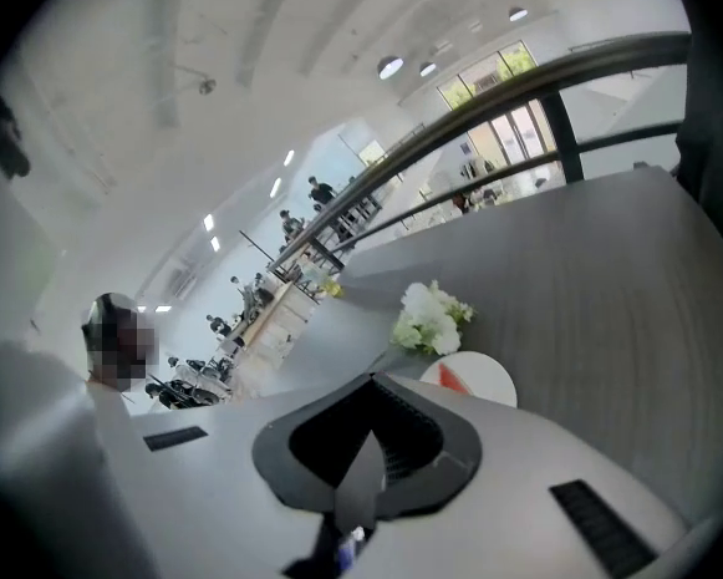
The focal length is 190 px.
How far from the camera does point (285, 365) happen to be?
2.282ft

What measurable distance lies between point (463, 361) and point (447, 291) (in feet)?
0.533

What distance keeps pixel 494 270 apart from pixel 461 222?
0.238 meters

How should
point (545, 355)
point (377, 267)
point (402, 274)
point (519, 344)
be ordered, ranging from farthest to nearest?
point (377, 267) > point (402, 274) > point (519, 344) > point (545, 355)

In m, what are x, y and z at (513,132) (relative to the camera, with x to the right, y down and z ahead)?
(4.682, -4.930, 3.761)

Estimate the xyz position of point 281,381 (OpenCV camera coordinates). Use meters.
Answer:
(-0.291, 0.334, 0.629)

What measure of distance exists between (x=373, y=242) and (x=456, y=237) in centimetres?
320.6

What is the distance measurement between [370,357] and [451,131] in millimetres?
623

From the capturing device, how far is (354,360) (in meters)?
0.452

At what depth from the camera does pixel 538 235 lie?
0.883 feet

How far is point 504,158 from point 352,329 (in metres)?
7.853

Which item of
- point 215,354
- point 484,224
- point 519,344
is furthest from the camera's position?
point 215,354

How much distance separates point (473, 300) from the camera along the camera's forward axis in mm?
313

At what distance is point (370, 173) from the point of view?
2.102ft

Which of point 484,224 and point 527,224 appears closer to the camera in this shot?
point 527,224

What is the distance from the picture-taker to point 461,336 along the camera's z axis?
0.952 ft

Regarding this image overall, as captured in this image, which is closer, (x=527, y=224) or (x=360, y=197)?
(x=527, y=224)

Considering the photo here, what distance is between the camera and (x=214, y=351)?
4.939 meters

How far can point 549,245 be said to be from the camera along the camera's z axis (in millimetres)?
241

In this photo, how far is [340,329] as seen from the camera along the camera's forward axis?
0.597m

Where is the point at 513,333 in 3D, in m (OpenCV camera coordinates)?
(0.221, 0.066, 0.226)

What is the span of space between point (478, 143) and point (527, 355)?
775.0 centimetres

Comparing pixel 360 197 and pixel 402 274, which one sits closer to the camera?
pixel 402 274
